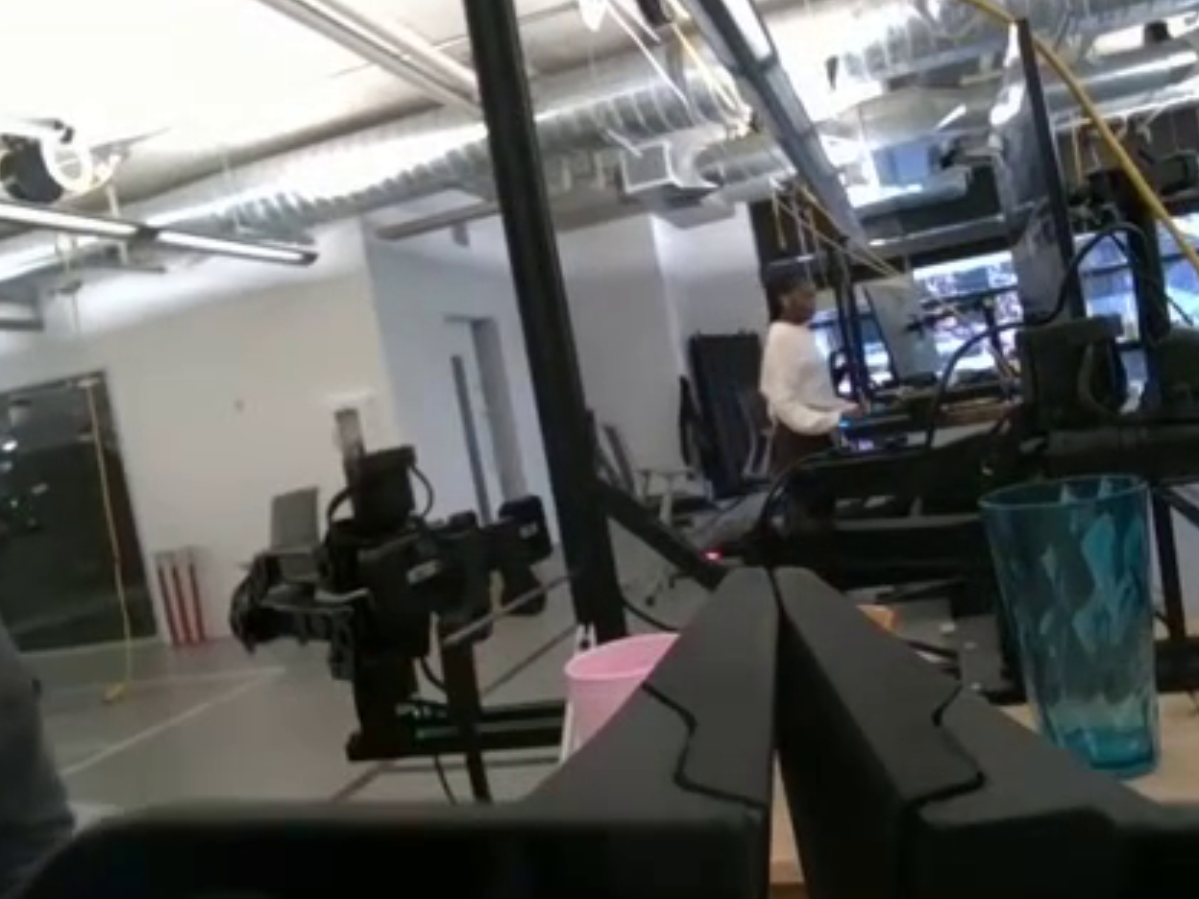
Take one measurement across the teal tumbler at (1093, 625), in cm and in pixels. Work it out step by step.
Real size ≈ 7.6 cm
Edges: (1005, 631), (1152, 622)
Size in the image = √((1152 − 1005)² + (631 − 622)²) = 147 px
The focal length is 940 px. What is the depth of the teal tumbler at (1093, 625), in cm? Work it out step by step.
Depth = focal length × real size / size in the image = 940 × 7.6 / 147 = 48.6 cm
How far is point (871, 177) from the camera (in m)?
5.290
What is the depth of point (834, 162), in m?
5.110
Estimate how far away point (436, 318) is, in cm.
532.3
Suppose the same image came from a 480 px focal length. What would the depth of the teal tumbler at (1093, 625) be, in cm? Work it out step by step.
Depth = focal length × real size / size in the image = 480 × 7.6 / 147 = 24.8 cm
